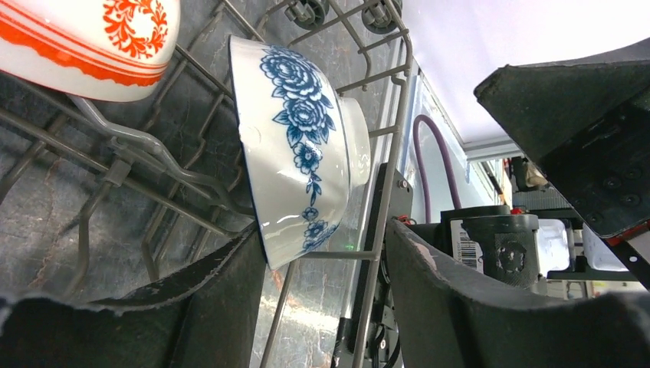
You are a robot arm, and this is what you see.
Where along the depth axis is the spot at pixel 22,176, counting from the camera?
around 5.3 inches

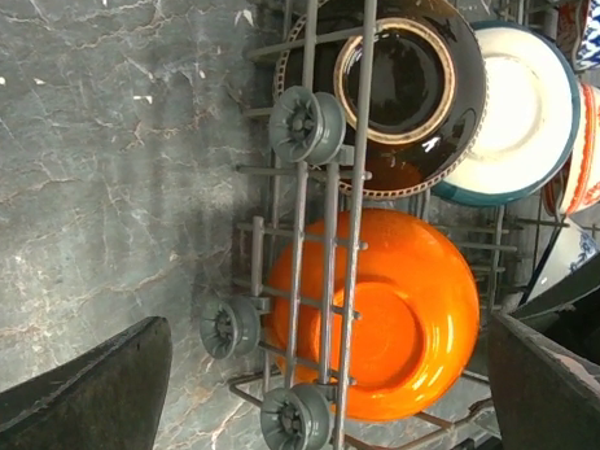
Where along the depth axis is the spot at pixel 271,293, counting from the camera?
around 11.0 inches

